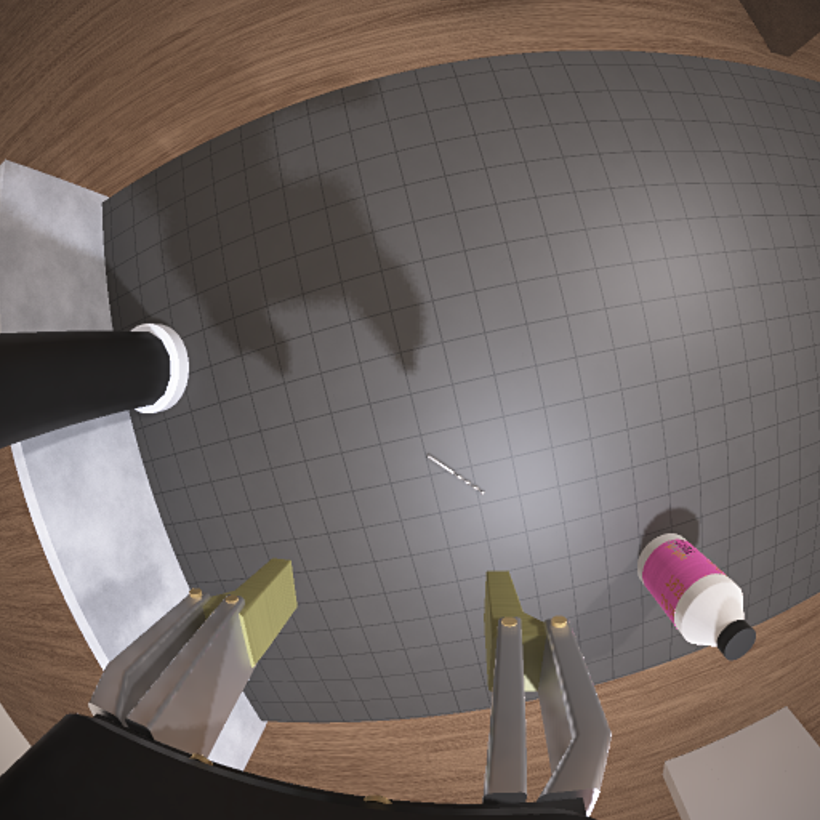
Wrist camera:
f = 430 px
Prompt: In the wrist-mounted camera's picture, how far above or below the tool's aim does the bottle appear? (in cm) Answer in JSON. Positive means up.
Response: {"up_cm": -8.3}

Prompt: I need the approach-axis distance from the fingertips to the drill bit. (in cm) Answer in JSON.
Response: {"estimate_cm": 21.5}

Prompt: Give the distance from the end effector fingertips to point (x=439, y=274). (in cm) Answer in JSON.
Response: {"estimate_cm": 27.0}

